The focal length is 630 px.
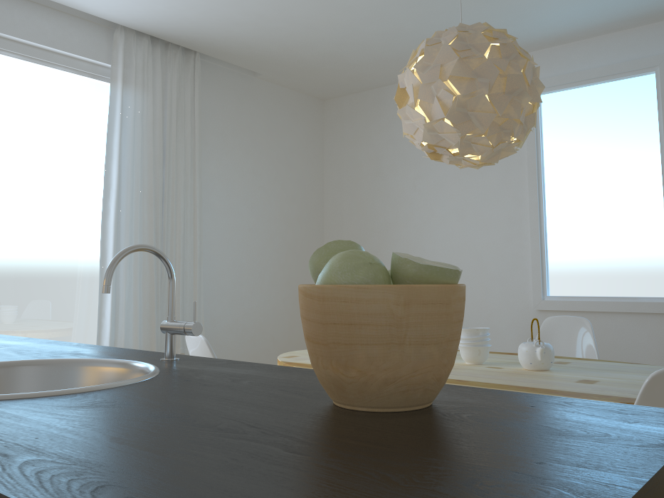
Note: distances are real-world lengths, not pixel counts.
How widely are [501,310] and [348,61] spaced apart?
211 centimetres

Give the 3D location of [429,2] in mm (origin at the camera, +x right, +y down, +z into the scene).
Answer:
(566, -1431, 3561)

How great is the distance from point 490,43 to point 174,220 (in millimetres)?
2496

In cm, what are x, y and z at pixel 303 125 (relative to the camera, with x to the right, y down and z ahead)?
(-24, -106, 535)

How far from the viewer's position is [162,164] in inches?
162

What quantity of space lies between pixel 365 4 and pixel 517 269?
207cm

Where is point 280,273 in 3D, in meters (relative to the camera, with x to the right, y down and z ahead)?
(-0.41, 0.19, 5.08)

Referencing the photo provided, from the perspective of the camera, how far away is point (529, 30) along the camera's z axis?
13.0 ft

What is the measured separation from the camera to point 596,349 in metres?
3.33

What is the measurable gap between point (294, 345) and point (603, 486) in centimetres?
479

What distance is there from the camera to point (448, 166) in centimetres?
475

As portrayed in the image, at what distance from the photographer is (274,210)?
5.05 metres

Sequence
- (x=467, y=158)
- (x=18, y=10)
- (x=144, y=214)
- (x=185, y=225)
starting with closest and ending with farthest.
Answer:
(x=467, y=158), (x=18, y=10), (x=144, y=214), (x=185, y=225)

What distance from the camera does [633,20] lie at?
12.5 ft

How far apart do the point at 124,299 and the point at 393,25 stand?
93.9 inches

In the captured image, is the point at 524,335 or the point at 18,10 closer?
the point at 18,10

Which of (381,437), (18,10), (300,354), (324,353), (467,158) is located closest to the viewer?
(381,437)

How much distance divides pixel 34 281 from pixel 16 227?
0.33 m

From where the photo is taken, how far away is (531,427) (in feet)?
2.10

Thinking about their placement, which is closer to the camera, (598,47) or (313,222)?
(598,47)

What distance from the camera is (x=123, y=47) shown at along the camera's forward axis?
3.94 m

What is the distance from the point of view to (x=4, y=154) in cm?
354
